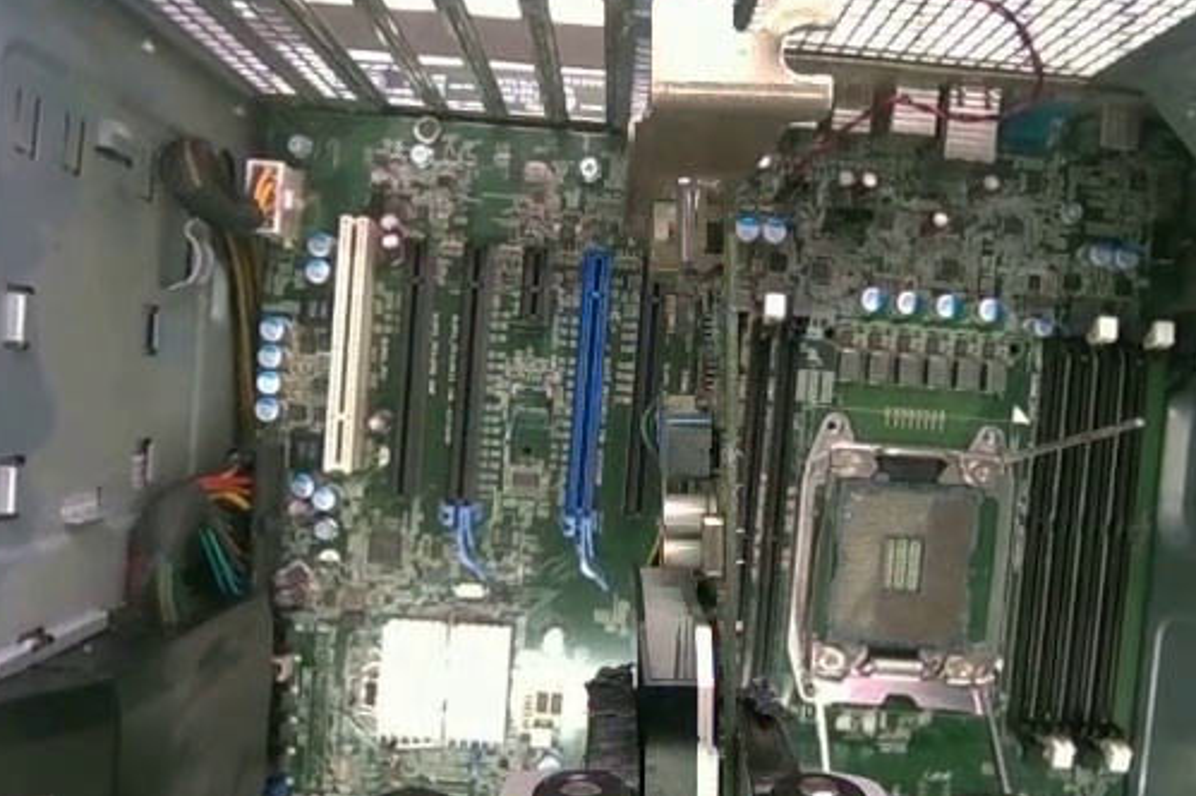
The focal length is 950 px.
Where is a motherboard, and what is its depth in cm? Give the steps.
Position in the image: (521, 415)
Edge pixels: (289, 469), (1154, 488)
Apparent size = √((1154 − 289)² + (488 − 469)²) = 865 px
Physical size ≈ 30.6 cm
Depth = focal length × physical size ÷ apparent size = 950 × 30.6 ÷ 865 = 33.6 cm
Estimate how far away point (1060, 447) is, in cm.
32.8
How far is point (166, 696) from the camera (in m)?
0.24
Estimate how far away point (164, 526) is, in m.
0.26
